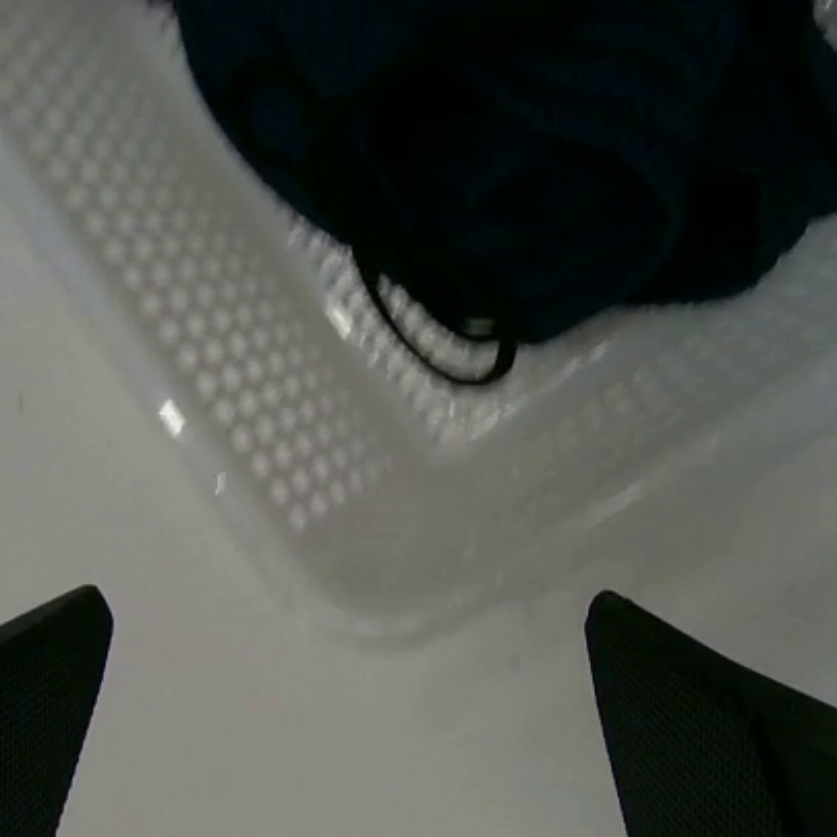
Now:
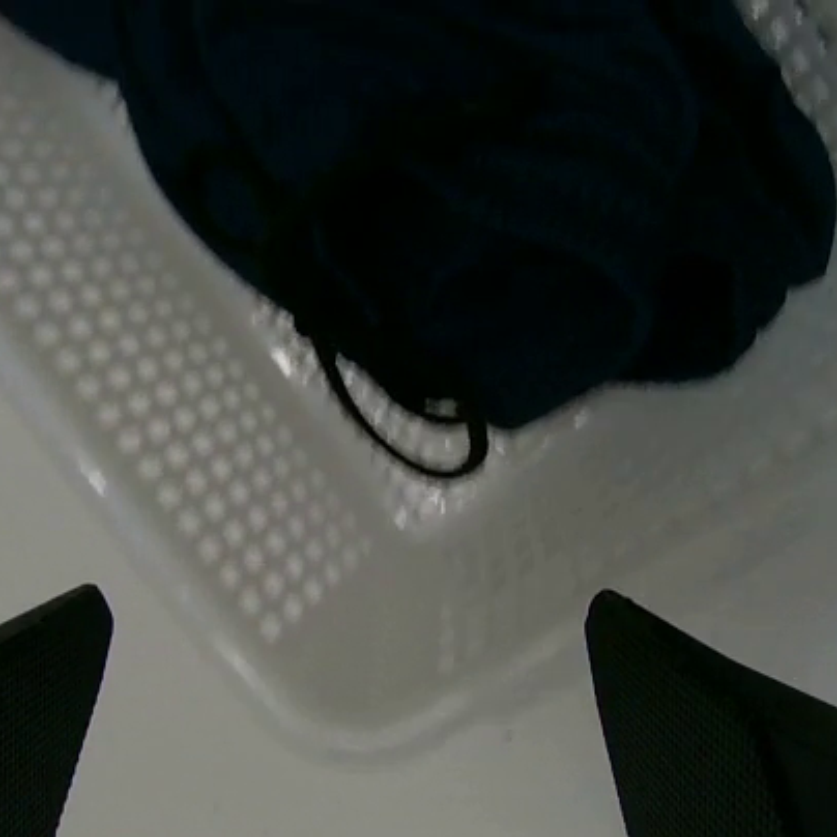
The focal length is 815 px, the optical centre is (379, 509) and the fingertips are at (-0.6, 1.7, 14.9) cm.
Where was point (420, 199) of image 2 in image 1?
[460, 111]
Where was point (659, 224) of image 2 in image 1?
[691, 136]
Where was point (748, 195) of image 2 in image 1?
[775, 122]
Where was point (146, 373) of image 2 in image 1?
[185, 274]
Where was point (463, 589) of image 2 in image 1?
[481, 496]
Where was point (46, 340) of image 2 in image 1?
[95, 231]
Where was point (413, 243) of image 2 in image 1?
[451, 154]
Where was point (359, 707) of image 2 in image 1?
[380, 599]
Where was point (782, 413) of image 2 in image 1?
[801, 321]
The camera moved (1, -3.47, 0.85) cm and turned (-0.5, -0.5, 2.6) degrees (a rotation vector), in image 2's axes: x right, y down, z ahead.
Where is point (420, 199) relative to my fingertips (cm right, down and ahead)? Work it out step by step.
In image 1: (460, 111)
Lens distortion: small
With the camera's turn undone = (460, 111) rotated by (0.5, 0.5, -2.6) degrees = (449, 98)
Disparity in y = 98 - 199 = -101 px
Pixels from centre = 98 - 509 = -411 px
Depth = (focal length × move down - pixels from centre × move ahead) / disparity = (815 × (-3.47) - (-411) × 0.85) / (-101) = (-2828.05 - (-349.35)) / (-101) = -2478.7 / (-101) = 24.5 cm
Right of the camera = (x - centre x) × depth / focal length = (420 - 379) × 24.5 / 815 = 1.2 cm
Down from the camera = (y - centre y) × depth / focal length = (199 - 509) × 24.5 / 815 = -9.3 cm
From the fingertips = (right, down, depth) - fingertips = (1.2, -9.3, 24.5) - (-0.6, 1.7, 14.9) = (1.8, -11.0, 9.6) cm
Would closing now pinch that exact spot? no
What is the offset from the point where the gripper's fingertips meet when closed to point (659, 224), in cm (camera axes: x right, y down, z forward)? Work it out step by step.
In image 1: (691, 136)
Lens distortion: small
With the camera's turn undone = (691, 136) rotated by (0.5, 0.5, -2.6) degrees = (683, 112)
Disparity in y = 112 - 224 = -112 px
Pixels from centre = 112 - 509 = -397 px
Depth = (focal length × move down - pixels from centre × move ahead) / disparity = (815 × (-3.47) - (-397) × 0.85) / (-112) = (-2828.05 - (-337.45)) / (-112) = -2490.6 / (-112) = 22.2 cm
Right of the camera = (x - centre x) × depth / focal length = (659 - 379) × 22.2 / 815 = 7.6 cm
Down from the camera = (y - centre y) × depth / focal length = (224 - 509) × 22.2 / 815 = -7.8 cm
From the fingertips = (right, down, depth) - fingertips = (7.6, -7.8, 22.2) - (-0.6, 1.7, 14.9) = (8.2, -9.5, 7.3) cm
Would closing now pinch that exact spot? no
